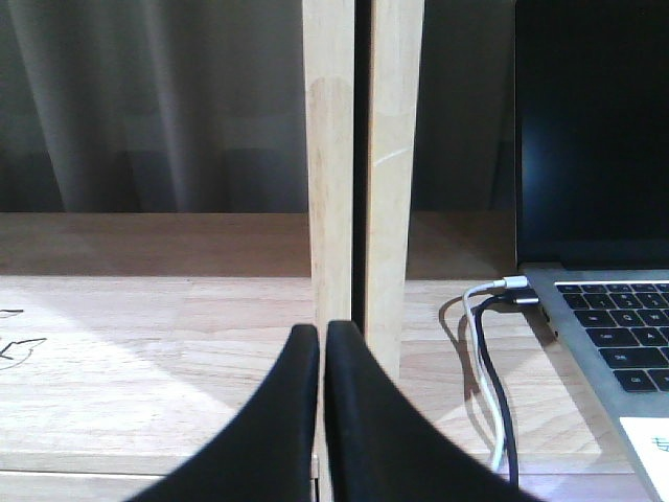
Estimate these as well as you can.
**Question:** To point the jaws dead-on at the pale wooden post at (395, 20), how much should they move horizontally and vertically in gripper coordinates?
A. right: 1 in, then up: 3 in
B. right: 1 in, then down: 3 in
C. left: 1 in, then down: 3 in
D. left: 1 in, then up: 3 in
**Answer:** A. right: 1 in, then up: 3 in

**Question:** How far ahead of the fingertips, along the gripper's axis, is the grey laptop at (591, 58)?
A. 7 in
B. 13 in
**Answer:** B. 13 in

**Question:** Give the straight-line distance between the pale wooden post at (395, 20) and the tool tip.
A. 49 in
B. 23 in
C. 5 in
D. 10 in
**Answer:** C. 5 in

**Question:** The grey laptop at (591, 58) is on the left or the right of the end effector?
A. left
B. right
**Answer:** B. right

